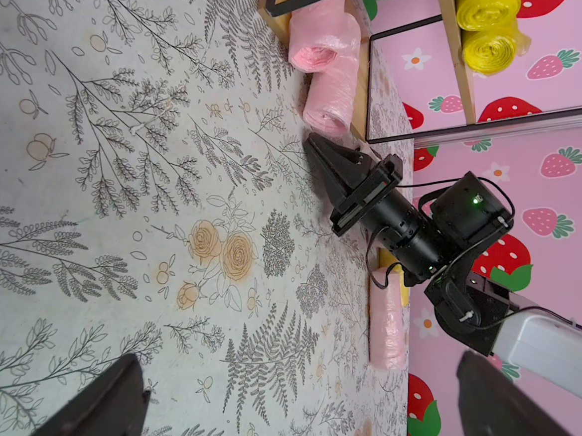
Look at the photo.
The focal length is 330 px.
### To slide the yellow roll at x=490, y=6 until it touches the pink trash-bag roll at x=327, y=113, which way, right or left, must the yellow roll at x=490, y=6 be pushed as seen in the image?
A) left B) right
A

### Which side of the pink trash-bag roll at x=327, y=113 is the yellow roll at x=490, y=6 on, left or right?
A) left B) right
B

